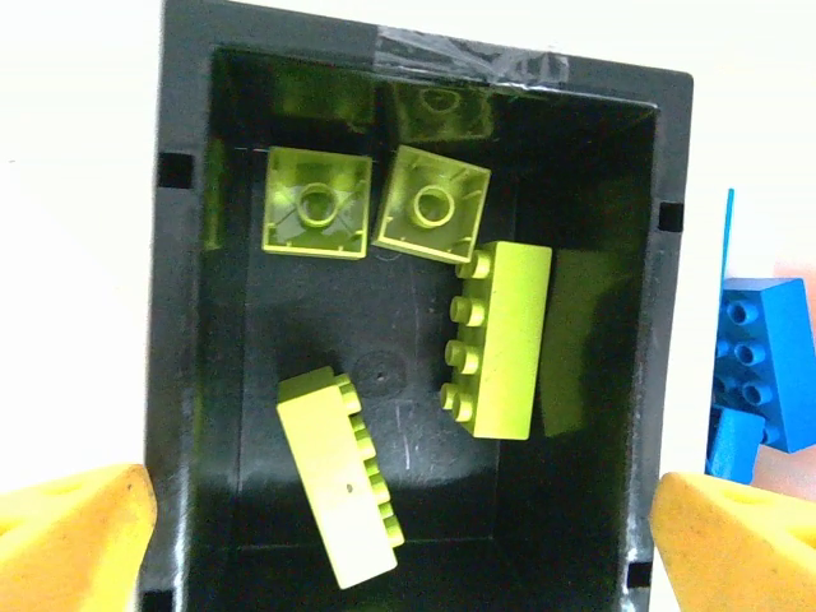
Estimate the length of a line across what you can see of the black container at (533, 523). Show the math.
True size ≈ 11.7 cm
Opposite edges: (152, 304), (669, 332)
Size in pixels = √((669 - 152)² + (332 - 304)²) = 518 px
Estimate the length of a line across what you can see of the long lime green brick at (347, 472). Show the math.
True size ≈ 2.4 cm
Opposite edges: (305, 487), (377, 463)
Size in pixels = √((377 - 305)² + (487 - 463)²) = 76 px
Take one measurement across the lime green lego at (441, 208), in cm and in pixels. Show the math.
True size ≈ 3.2 cm
Opposite edges: (385, 194), (480, 218)
Size in pixels = √((480 - 385)² + (218 - 194)²) = 98 px
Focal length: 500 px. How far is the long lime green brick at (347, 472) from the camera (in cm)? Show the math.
Distance = focal length × true size / size in pixels = 500 × 2.4 / 76 = 15.8 cm
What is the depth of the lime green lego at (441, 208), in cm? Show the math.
Distance = focal length × true size / size in pixels = 500 × 3.2 / 98 = 16.3 cm
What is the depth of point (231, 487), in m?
0.162
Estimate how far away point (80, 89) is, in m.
0.163
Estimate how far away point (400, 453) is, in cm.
19.0
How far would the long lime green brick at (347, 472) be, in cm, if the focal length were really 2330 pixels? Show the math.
Distance = focal length × true size / size in pixels = 2330 × 2.4 / 76 = 73.6 cm
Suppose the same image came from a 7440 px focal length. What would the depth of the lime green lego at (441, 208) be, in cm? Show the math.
Distance = focal length × true size / size in pixels = 7440 × 3.2 / 98 = 242.9 cm
